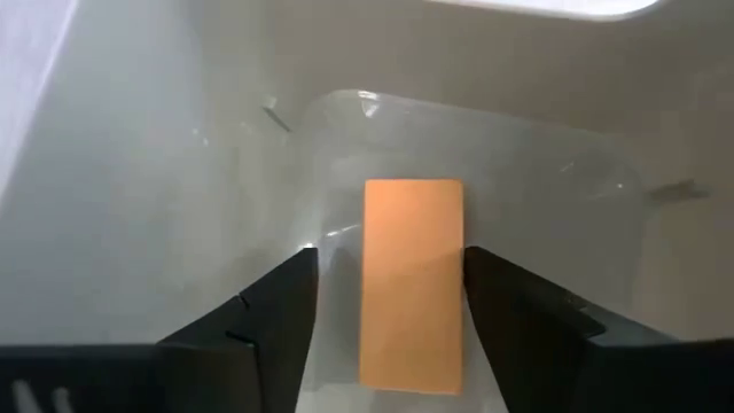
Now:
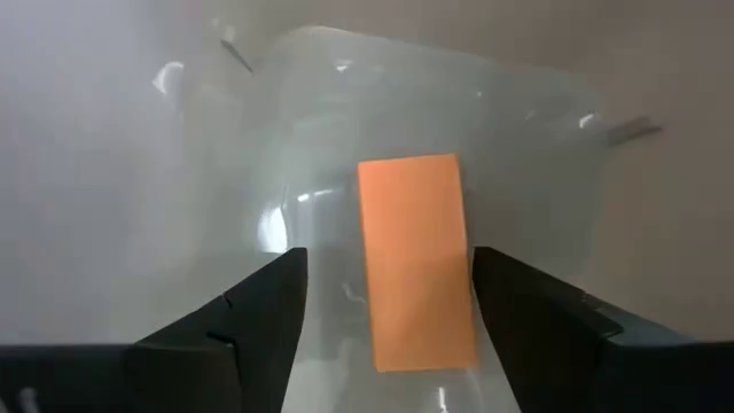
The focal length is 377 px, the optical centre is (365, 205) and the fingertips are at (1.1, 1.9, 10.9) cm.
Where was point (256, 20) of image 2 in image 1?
[294, 86]
